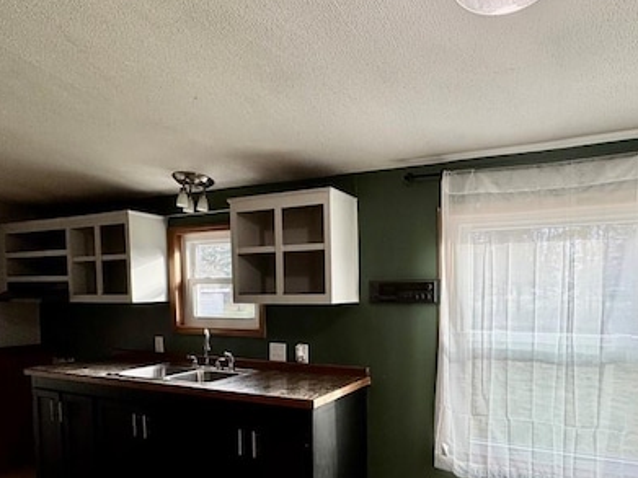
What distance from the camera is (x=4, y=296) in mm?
3937

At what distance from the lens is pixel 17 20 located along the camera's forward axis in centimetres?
156

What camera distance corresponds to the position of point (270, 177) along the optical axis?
9.73 ft

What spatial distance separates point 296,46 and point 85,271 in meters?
2.98

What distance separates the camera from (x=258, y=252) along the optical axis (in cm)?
273

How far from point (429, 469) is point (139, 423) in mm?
1811

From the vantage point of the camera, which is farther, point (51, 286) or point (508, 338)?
point (51, 286)

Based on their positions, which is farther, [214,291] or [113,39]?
[214,291]

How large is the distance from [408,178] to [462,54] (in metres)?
1.09

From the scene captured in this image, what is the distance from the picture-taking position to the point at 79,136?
2515 mm

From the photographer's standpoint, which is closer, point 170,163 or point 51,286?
point 170,163

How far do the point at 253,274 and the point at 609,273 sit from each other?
7.10 feet

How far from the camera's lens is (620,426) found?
5.57ft

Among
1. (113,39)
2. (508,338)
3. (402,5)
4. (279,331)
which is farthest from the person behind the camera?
(279,331)

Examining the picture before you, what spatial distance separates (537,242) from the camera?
2.01m

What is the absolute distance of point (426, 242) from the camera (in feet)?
7.99

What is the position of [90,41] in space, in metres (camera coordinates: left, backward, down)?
(0.73, -1.62, -0.64)

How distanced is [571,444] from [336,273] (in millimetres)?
1574

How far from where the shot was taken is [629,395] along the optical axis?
66.9 inches

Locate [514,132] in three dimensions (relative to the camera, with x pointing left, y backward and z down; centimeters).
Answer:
(-99, -200, -52)

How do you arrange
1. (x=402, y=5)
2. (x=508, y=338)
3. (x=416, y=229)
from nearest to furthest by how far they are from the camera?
1. (x=402, y=5)
2. (x=508, y=338)
3. (x=416, y=229)

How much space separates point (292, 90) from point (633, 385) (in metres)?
2.08

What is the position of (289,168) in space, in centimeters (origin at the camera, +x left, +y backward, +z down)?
(15, -276, -42)
